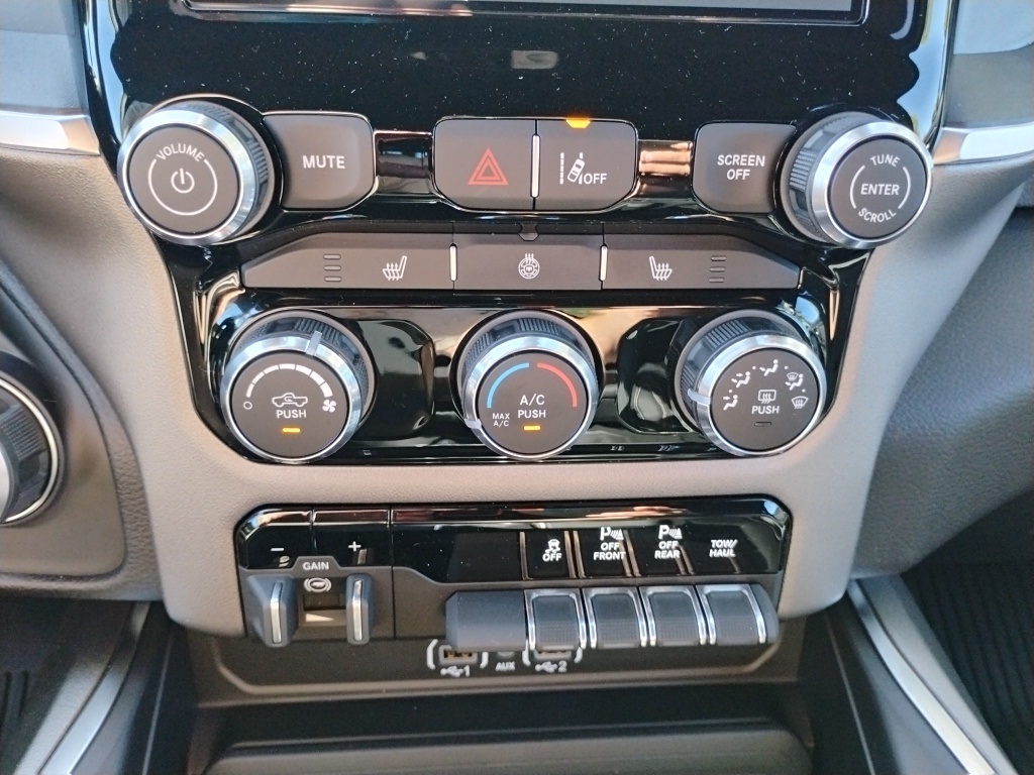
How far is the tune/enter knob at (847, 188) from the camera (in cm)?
24.1
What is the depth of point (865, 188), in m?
0.23
